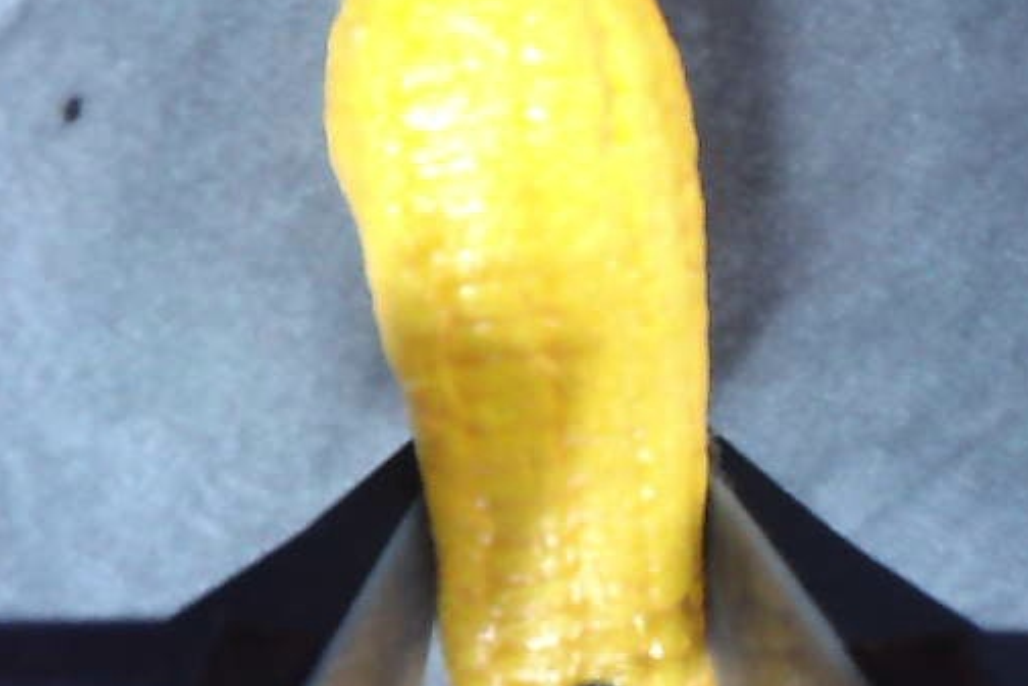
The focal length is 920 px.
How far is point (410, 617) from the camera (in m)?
0.104
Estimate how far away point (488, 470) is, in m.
0.100
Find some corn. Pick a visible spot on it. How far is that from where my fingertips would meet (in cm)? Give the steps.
Where the fingertips would meet: at (582, 452), depth ≈ 13.4 cm
Corn: at (525, 382), depth ≈ 9.7 cm
Ahead = object depth - fingertip depth = 9.7 - 13.4 = -3.7 cm
Right of the fingertips ≈ -0.6 cm
Down from the fingertips ≈ -1.4 cm
Total distance = sqrt(ahead^2 + right^2 + down^2) = sqrt((-3.7)^2 + (-0.6)^2 + (-1.4)^2) = 4.0 cm
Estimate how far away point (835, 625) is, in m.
0.092
